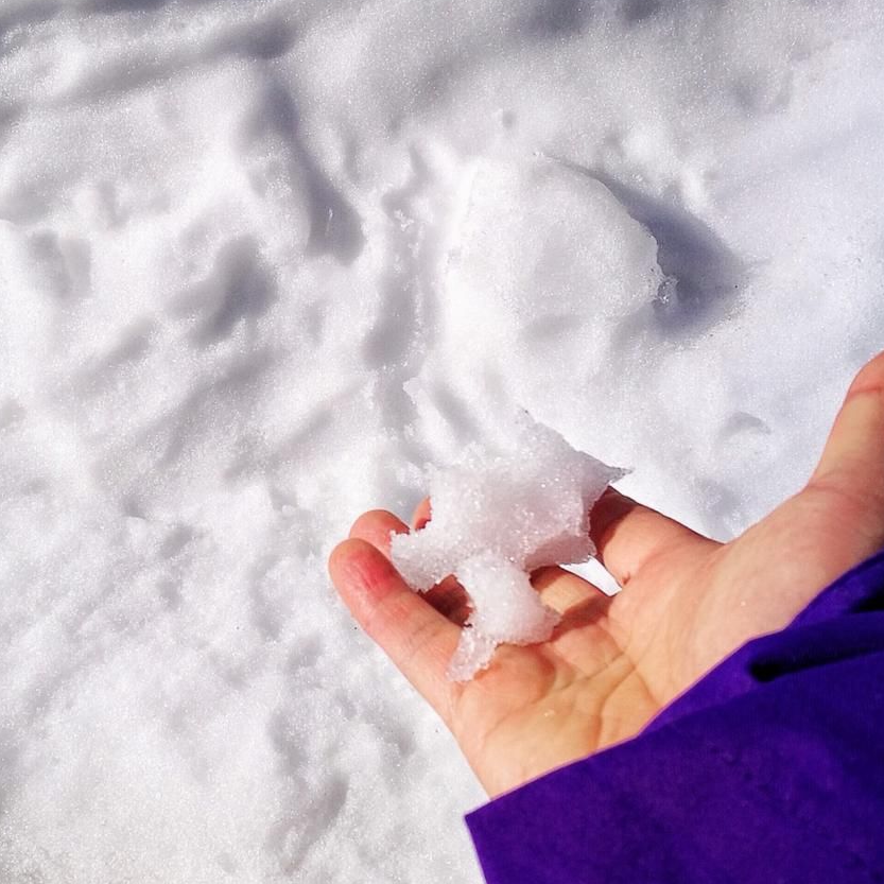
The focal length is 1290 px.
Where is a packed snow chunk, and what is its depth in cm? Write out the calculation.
Position in the image: (503, 536)
Edge pixels: (450, 676), (562, 437)
Span in pixels = sqrt((562 - 450)^2 + (676 - 437)^2) = 264 px
True span: about 7.5 cm
Depth = focal length * true span / span in pixels = 1290 * 7.5 / 264 = 36.6 cm
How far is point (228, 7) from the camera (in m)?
0.458
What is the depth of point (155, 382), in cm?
44.0
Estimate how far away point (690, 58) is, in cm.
46.7
